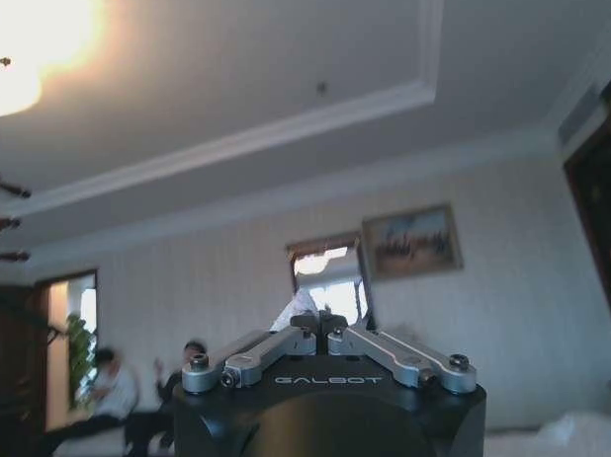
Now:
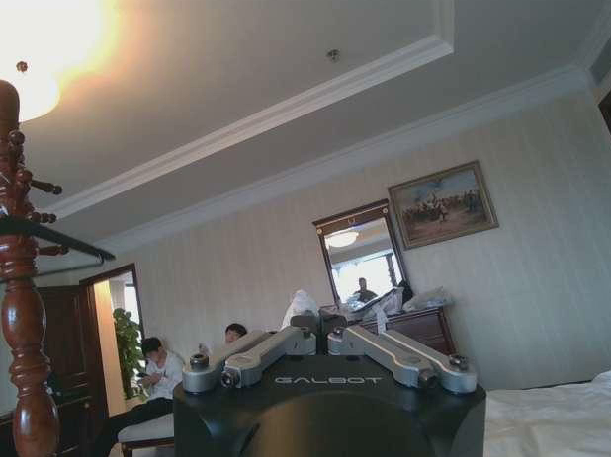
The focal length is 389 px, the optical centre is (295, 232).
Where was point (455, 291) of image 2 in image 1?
[417, 327]
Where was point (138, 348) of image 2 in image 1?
[88, 359]
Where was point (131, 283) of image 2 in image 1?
[92, 289]
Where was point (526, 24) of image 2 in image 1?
[502, 83]
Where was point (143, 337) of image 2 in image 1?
[97, 346]
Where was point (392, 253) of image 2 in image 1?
[360, 284]
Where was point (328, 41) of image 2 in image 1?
[317, 75]
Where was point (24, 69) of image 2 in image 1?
[7, 63]
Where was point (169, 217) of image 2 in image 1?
[139, 225]
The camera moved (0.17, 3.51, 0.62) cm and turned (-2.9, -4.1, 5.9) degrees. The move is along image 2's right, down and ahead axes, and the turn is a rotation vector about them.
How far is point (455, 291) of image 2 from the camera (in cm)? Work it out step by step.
In image 1: (417, 327)
Lens distortion: small
Corrected for the turn = (417, 327) rotated by (2.9, 4.1, -5.9) degrees = (455, 294)
Shift in y = 294 − 291 = 3 px, too small to triangulate
Depth by eye ≈ 333.9 cm
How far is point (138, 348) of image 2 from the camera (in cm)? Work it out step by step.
In image 1: (88, 359)
Lens distortion: small
Corrected for the turn = (88, 359) rotated by (2.9, 4.1, -5.9) degrees = (138, 352)
Shift in y = 352 − 348 = 4 px, too small to triangulate
Depth by eye ≈ 570.9 cm
